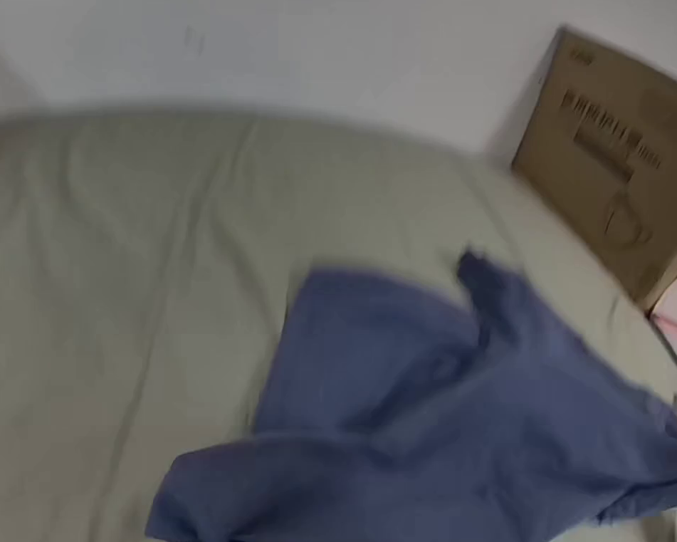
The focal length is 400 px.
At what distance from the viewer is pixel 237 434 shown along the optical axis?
26.1 cm

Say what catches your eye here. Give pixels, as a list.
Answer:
- shirt (412, 422)

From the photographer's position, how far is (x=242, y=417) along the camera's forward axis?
0.274 m

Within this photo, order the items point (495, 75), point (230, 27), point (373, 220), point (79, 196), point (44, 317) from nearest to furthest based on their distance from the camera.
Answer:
point (44, 317)
point (79, 196)
point (373, 220)
point (230, 27)
point (495, 75)

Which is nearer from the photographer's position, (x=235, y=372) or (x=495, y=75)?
(x=235, y=372)

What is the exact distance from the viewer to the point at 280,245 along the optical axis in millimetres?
466

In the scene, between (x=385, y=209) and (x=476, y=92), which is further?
(x=476, y=92)

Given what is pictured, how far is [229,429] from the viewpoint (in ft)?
0.862

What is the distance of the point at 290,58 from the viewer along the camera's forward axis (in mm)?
908

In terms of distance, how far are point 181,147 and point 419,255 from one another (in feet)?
1.376

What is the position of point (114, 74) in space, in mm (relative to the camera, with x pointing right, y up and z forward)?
(-466, 495, 800)

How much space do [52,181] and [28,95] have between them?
1.682 feet

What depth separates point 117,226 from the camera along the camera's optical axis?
420 mm

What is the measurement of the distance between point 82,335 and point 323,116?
0.850 m

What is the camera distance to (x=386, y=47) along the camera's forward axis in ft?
3.101

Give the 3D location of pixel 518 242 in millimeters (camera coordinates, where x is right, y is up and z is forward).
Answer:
(329, 66, 718)

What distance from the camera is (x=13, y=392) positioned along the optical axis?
0.734 ft

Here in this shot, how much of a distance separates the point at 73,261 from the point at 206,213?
176 millimetres
